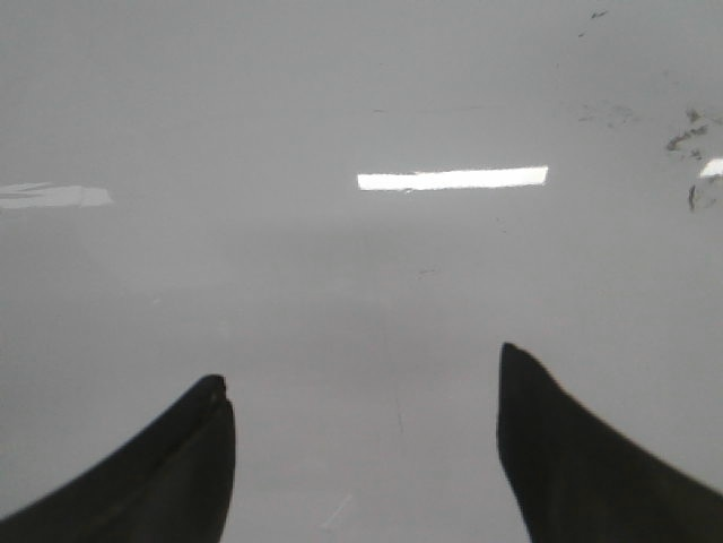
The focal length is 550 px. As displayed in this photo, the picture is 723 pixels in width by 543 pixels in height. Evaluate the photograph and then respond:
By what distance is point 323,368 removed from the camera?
0.343 m

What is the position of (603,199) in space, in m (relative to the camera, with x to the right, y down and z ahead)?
(0.143, -0.034, 0.325)

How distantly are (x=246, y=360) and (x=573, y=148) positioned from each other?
9.27 inches

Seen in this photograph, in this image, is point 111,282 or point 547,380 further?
point 111,282

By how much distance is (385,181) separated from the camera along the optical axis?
33.9cm

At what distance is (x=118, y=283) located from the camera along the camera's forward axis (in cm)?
36.6

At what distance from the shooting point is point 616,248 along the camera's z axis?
324 millimetres

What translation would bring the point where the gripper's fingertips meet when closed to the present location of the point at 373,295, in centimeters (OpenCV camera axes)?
(0.6, -0.9, 22.3)

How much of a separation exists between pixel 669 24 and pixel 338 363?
27.6 centimetres

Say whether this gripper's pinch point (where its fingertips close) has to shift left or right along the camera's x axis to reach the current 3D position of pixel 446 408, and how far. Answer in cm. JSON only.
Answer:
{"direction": "right", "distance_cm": 5.0}

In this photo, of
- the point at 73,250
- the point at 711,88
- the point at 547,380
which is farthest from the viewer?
the point at 73,250

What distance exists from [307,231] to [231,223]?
2.04 inches

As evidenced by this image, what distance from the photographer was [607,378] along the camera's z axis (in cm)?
32.4

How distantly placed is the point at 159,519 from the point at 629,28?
13.77 inches

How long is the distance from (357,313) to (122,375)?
0.515 feet

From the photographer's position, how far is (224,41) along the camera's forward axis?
361 mm

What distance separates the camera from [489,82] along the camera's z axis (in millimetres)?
332

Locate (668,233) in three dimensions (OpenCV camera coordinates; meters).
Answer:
(0.178, -0.014, 0.322)

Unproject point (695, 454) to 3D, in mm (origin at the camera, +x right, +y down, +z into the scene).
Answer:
(192, 111, 319)

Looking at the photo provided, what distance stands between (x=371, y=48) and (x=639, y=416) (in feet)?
0.882

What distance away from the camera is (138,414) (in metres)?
0.353

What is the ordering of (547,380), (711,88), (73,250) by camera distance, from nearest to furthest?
(547,380)
(711,88)
(73,250)

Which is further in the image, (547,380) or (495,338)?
(495,338)

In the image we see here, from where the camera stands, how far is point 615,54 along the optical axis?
0.324m

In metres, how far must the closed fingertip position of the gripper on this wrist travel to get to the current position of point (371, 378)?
0.226

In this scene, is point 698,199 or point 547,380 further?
point 698,199

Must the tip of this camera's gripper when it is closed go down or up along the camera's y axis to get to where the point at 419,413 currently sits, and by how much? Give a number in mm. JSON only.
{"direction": "down", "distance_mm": 61}
